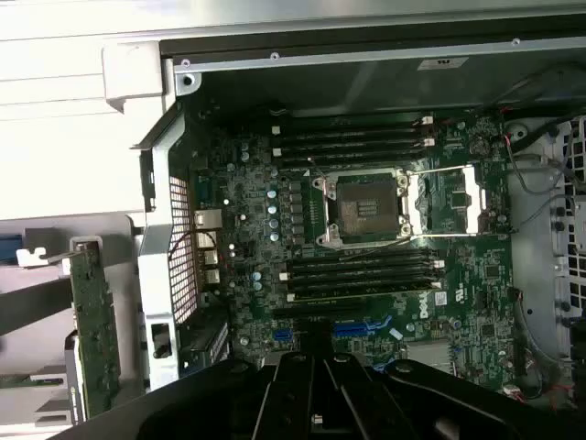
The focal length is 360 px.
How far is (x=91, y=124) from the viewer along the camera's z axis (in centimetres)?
36.4

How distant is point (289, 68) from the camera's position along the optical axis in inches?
8.23

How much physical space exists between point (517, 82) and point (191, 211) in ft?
0.93

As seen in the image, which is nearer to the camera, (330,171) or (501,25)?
(501,25)

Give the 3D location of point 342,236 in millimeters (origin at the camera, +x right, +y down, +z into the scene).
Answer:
(49, 11, 349)

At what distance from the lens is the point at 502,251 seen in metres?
0.36

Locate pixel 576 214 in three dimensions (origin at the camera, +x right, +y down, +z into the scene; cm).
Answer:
(27.6, -0.9, 34.5)

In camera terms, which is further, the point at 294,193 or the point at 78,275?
the point at 294,193

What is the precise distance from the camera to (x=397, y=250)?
0.35 metres

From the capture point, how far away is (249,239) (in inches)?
13.78

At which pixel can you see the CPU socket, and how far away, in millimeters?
(365, 207), 349 millimeters

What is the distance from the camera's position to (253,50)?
0.657 feet

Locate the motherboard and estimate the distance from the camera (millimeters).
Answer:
[265, 274], 351 millimeters

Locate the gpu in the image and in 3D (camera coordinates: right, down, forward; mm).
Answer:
[92,325], at (-171, 87, 305)

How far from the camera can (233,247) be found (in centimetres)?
33.9

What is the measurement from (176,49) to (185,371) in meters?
0.20

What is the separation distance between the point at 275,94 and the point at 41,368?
35.8 cm

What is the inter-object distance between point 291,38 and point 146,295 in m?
0.17

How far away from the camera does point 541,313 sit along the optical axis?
372 millimetres

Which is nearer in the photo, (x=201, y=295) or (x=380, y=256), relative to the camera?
(x=201, y=295)
